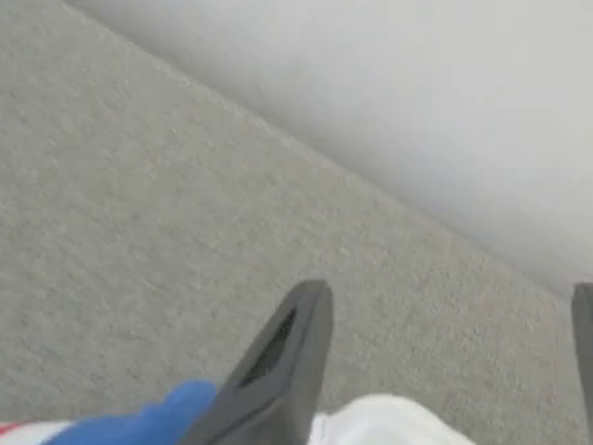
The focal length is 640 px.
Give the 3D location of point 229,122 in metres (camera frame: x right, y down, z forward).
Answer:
(-0.026, -0.040, 0.270)

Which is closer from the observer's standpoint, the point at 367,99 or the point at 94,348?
the point at 94,348

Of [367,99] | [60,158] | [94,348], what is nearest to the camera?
[94,348]

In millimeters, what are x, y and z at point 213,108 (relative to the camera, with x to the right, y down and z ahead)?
(-33, -46, 272)

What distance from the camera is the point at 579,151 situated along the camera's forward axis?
287mm

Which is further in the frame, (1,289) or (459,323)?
(459,323)

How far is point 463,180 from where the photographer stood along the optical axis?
34.7 centimetres

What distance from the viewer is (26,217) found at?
8.76 inches

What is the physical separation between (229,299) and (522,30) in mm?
159

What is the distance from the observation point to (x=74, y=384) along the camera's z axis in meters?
0.199

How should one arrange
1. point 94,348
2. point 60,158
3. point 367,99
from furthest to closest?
point 367,99
point 60,158
point 94,348

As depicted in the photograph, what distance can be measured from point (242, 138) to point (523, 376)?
146 mm

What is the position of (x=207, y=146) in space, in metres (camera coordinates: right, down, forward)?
(-0.033, -0.029, 0.259)

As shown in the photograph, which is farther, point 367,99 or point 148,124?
point 367,99

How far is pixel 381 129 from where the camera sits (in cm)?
35.2

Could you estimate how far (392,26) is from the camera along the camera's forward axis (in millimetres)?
293

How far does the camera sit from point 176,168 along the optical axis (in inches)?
9.82

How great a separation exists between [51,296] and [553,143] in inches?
8.57

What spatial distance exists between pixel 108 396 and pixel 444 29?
19.5cm

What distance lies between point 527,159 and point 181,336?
0.190m

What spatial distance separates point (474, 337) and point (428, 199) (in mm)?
144

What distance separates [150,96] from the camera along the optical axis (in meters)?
0.265

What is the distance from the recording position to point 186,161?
0.828 ft
